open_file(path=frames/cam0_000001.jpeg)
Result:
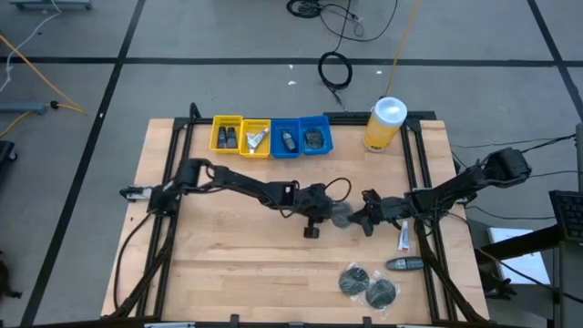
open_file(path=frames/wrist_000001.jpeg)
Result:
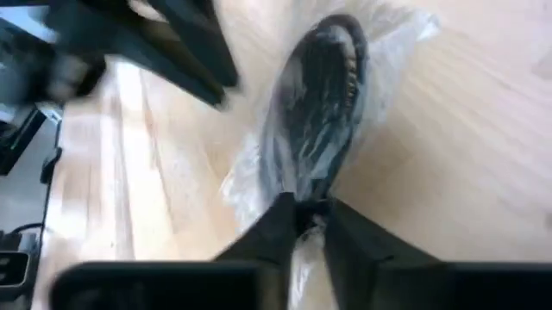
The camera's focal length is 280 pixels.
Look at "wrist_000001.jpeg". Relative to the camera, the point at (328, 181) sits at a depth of 11.6 centimetres.
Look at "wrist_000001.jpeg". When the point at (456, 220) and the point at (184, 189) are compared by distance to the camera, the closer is the point at (456, 220).
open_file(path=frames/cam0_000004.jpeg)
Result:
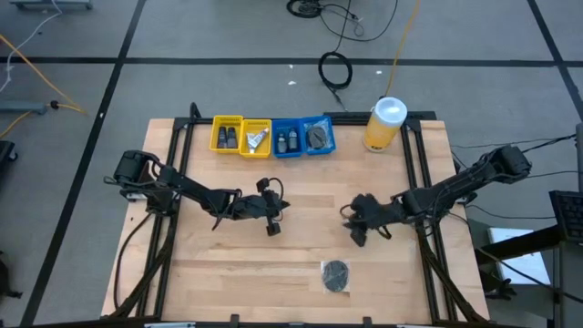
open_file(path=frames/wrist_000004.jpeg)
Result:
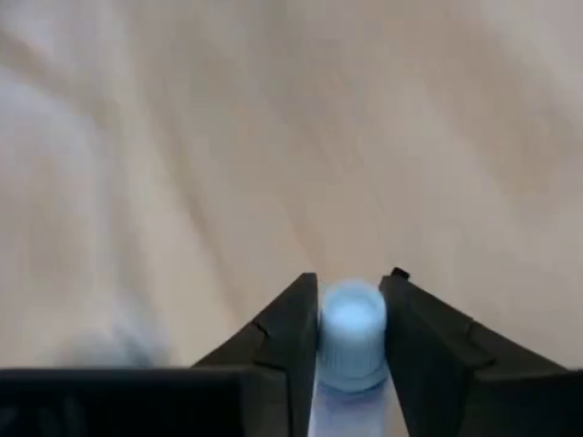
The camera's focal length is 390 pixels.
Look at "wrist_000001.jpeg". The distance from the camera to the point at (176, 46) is 14.4 centimetres.
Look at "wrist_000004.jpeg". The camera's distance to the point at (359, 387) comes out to 9.1 centimetres.
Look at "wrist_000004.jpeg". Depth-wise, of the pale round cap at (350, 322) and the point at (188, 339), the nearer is the pale round cap at (350, 322).
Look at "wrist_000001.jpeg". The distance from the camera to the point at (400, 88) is 12.8 centimetres.
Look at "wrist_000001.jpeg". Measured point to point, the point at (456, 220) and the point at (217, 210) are 12.7 centimetres apart.
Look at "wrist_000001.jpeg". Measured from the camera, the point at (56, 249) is 31.0 centimetres away.
